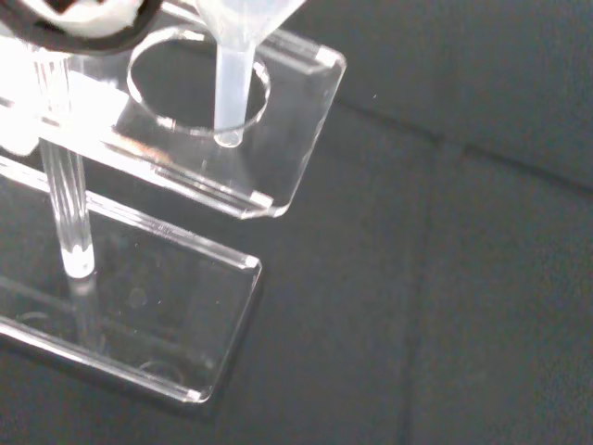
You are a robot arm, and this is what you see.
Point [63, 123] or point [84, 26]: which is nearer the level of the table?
Point [63, 123].
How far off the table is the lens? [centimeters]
Roughly 32.9 cm.
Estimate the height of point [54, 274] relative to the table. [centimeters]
Roughly 0.0 cm.
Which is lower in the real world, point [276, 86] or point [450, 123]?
Point [450, 123].
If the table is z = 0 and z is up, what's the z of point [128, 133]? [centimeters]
Roughly 18.3 cm.
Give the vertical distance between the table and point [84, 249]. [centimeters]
Roughly 3.4 cm.
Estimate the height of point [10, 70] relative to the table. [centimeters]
Roughly 18.3 cm.
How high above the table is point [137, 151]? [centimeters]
Roughly 18.3 cm.
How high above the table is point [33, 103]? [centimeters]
Roughly 18.1 cm.
